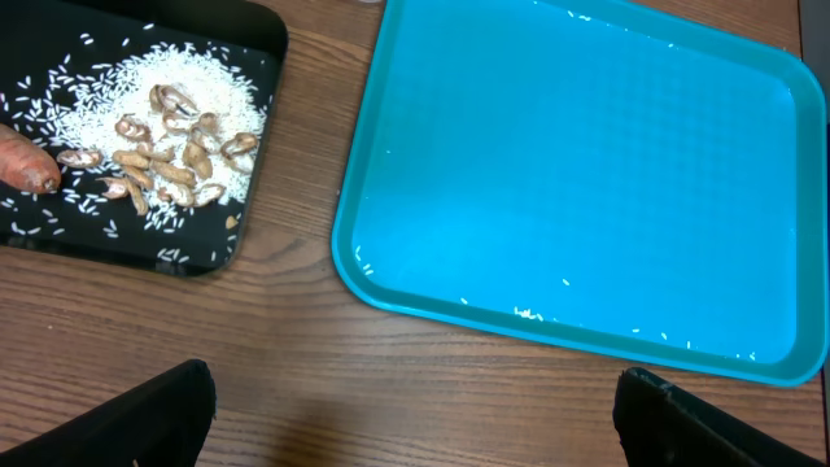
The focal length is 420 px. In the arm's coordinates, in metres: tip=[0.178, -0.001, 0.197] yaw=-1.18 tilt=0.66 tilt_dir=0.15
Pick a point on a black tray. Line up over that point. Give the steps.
Black tray: at (78, 240)
Spot straight below the gripper: (358, 335)
Offset right in the image ≈ -0.184 m
Offset up in the image ≈ 0.060 m
Image right, in the arm's axes = (cos(yaw), sin(yaw)) = (cos(-1.18), sin(-1.18)) = (0.381, -0.925)
Image up, in the arm's axes = (-sin(yaw), cos(yaw)) = (0.925, 0.381)
Move = offset right · image right + offset up · image up = -0.184 · (0.381, -0.925) + 0.060 · (0.925, 0.381) = (-0.015, 0.193) m
Target = tip + move = (0.178, -0.001) + (-0.015, 0.193) = (0.163, 0.192) m
Length of the move = √((-0.015)² + 0.193²) = 0.194 m
Lined up already (within 0.02 m)? 0.194 ≥ 0.02, so no
